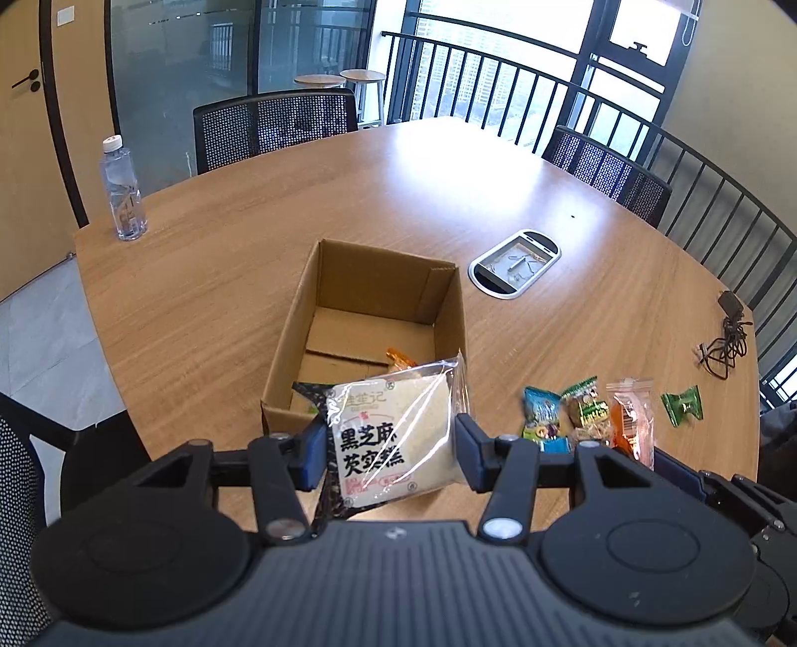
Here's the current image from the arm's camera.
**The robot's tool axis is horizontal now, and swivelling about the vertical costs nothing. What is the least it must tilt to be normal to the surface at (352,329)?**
87 deg

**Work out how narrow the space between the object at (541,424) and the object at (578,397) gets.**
0.009m

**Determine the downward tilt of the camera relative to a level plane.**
47 deg

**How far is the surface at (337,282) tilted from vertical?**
3 deg

